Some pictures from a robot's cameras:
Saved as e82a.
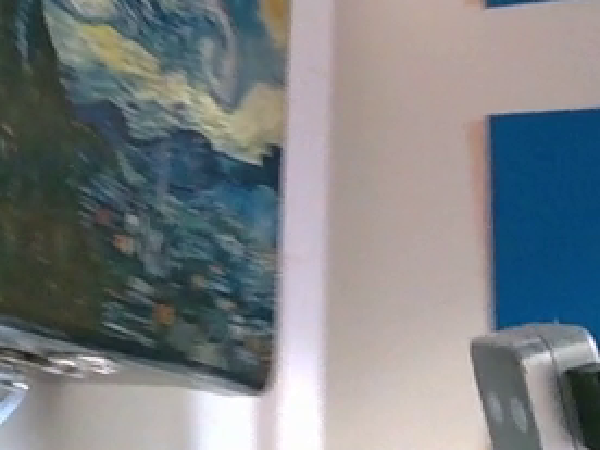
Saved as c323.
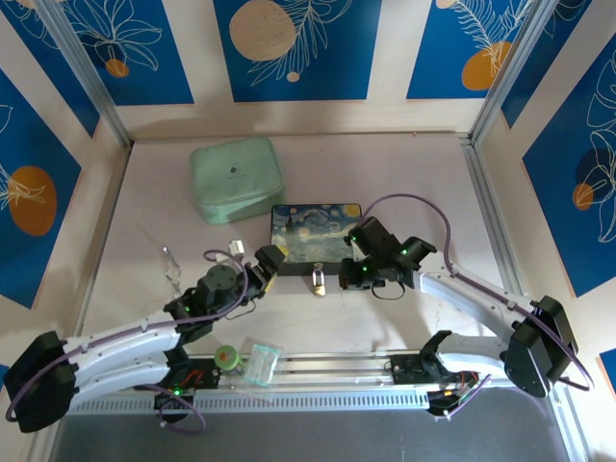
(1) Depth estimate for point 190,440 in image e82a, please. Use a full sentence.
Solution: Seen from the camera, point 190,440 in image e82a lies at a depth of 44.8 centimeters.
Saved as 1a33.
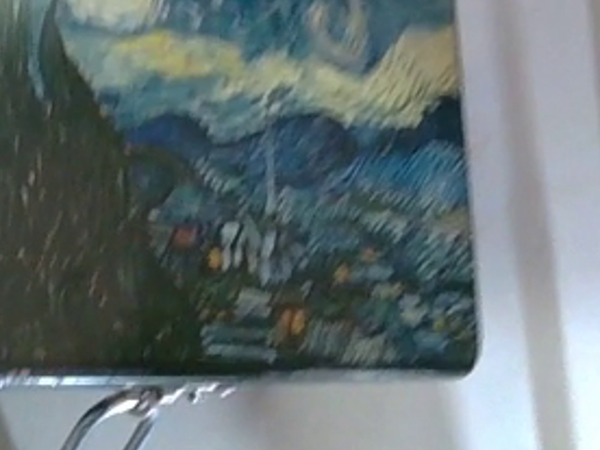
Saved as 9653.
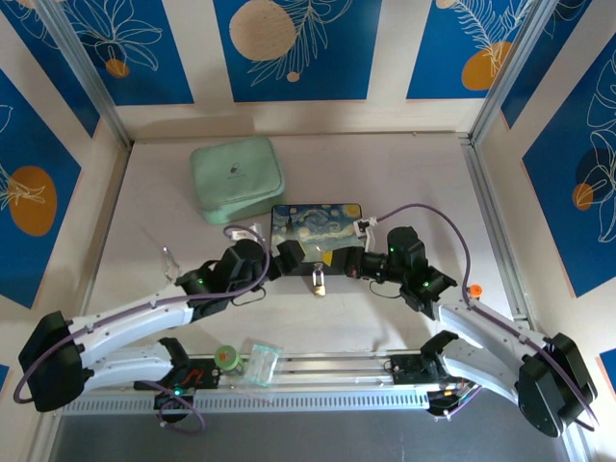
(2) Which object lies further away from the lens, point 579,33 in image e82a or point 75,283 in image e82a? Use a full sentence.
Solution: Depth comparison of point 579,33 in image e82a and point 75,283 in image e82a: the farther is point 579,33 in image e82a.
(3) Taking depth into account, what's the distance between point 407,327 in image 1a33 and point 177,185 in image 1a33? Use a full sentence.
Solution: The straight-line distance between point 407,327 in image 1a33 and point 177,185 in image 1a33 is 9.6 centimeters.
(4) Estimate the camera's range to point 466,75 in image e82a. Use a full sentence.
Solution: The distance from the camera to point 466,75 in image e82a is 82.3 centimeters.
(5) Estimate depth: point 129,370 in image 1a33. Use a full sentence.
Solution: The depth of point 129,370 in image 1a33 is 17.3 centimeters.
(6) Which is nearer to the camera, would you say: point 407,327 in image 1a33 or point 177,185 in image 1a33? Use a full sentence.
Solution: Of point 407,327 in image 1a33 and point 177,185 in image 1a33, nearest the camera position is point 177,185 in image 1a33.
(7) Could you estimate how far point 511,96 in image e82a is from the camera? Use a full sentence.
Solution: Looking through the camera, point 511,96 in image e82a is about 80.7 centimeters away.
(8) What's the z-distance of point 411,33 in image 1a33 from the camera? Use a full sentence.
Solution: Along the camera's viewing axis, point 411,33 in image 1a33 is 27.9 centimeters out.
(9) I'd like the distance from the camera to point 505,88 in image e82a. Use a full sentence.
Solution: The distance between the lens and point 505,88 in image e82a is 81.0 centimeters.
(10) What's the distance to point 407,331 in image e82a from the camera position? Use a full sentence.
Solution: The range from the camera to point 407,331 in image e82a is 77.4 centimeters.
